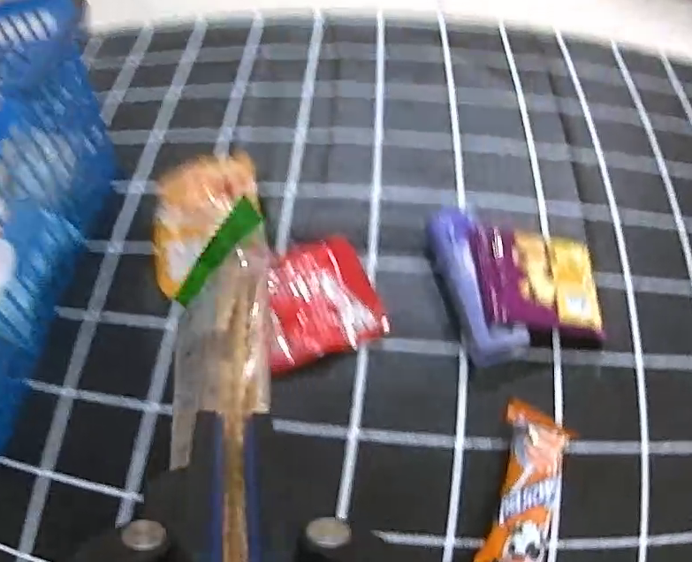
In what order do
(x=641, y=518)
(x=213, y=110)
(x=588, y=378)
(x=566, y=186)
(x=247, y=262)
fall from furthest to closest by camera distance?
(x=213, y=110) > (x=566, y=186) > (x=588, y=378) > (x=641, y=518) > (x=247, y=262)

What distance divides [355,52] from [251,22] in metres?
0.102

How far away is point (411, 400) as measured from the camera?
0.258 metres

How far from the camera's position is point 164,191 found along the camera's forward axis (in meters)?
0.325

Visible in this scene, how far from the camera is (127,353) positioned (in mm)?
273

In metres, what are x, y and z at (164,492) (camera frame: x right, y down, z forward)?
(-0.029, 0.036, 0.083)

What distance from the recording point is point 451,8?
1161 millimetres

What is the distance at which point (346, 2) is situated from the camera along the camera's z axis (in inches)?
46.61

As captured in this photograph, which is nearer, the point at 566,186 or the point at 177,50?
the point at 566,186

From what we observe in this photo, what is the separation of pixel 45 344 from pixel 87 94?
150 mm

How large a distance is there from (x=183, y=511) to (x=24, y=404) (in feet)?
0.774

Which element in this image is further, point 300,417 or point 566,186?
point 566,186

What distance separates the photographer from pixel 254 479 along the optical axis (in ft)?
0.295

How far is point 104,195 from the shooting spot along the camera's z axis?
32.5 cm

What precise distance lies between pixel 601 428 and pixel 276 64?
0.331 m

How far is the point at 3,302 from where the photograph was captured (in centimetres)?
22.2

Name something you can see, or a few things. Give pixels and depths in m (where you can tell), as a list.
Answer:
- red packet [323,307]: 0.278 m
- clear cracker pack [221,324]

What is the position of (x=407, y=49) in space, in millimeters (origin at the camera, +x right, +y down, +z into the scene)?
(54, -178, 392)
